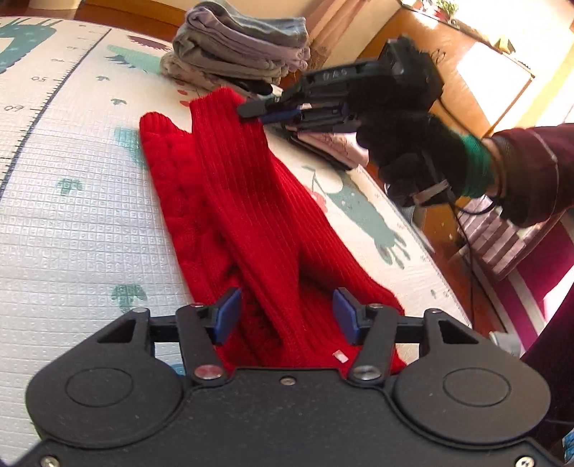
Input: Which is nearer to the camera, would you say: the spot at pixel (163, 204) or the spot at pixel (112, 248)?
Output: The spot at pixel (112, 248) is in front.
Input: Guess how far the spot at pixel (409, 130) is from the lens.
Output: Around 20.3 cm.
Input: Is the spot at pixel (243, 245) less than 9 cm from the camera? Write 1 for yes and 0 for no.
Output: 0
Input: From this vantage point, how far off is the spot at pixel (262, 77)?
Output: 48.1 cm or so.
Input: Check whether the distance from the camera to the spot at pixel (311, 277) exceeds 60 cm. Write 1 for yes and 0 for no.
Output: 0
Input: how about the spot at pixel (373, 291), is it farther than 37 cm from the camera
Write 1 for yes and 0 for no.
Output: 0
